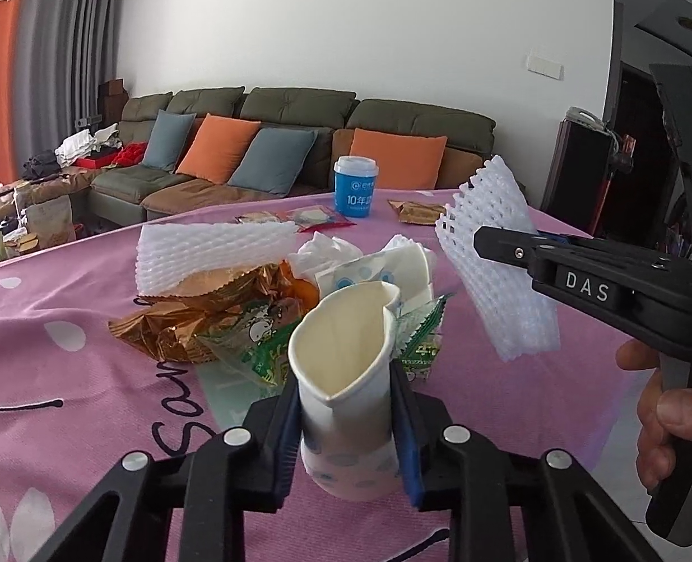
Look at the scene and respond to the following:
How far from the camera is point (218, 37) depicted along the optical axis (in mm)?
1920

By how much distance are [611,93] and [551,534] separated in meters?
1.935

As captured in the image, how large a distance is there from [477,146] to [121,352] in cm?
154.1

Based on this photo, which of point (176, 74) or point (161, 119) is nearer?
point (161, 119)

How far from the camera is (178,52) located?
212.7 cm

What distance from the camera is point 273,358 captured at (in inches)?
6.03

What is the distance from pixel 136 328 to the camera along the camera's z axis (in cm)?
17.6

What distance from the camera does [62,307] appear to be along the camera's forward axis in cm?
21.4

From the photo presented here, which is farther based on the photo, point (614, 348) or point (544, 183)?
point (544, 183)

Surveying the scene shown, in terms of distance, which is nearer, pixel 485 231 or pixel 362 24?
pixel 485 231

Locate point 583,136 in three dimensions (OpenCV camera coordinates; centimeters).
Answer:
(99.8, -61.1, 110.6)

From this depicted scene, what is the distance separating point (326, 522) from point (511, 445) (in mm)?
110

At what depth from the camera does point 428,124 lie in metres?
1.424

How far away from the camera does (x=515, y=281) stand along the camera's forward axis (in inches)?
6.07

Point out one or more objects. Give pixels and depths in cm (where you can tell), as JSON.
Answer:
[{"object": "white paper cup", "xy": [340, 348]}, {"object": "gold wrapper", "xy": [183, 320], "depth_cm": 16.9}, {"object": "net", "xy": [520, 314]}, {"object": "blue lidded cup", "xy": [354, 190], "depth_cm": 42.0}, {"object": "flattened paper cup", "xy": [379, 272]}, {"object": "pink flowered tablecloth", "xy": [61, 426]}]

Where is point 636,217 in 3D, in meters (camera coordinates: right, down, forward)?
(2.577, -0.573, 2.213)

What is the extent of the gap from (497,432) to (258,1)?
256.2 centimetres

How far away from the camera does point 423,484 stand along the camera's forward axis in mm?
65
